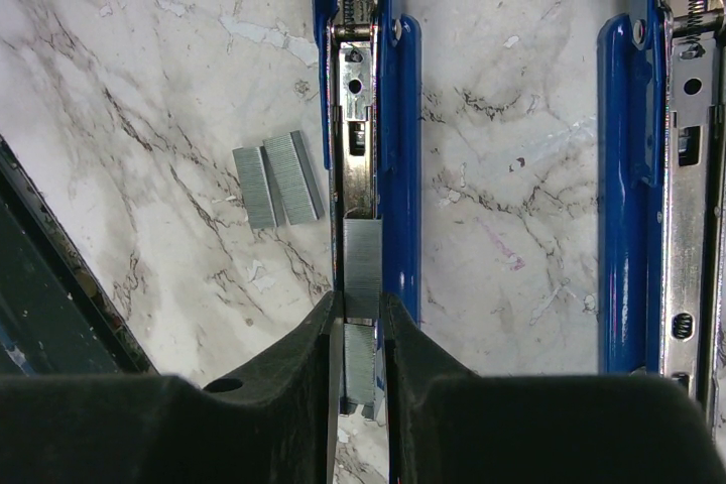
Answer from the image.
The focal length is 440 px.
Operator: Is the short ribbed silver-grey strip seen at column 284, row 146 still farther away than 13 centimeters along the line the tool tip is pointing?
A: No
B: Yes
Robot: A: No
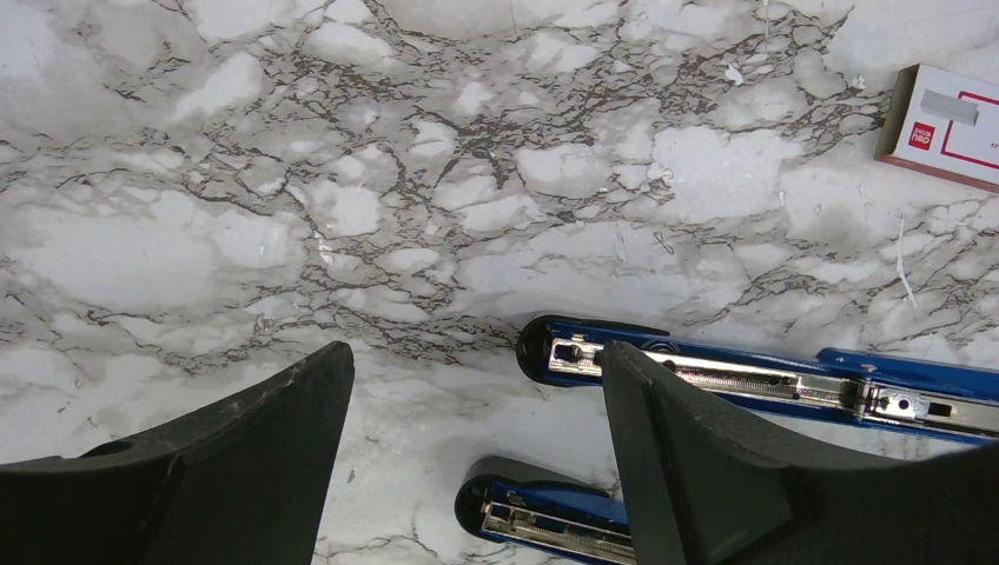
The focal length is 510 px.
Operator: Is the box seen at column 938, row 140 still farther away than 20 centimeters along the line the tool tip is pointing?
A: Yes
B: No
Robot: B: No
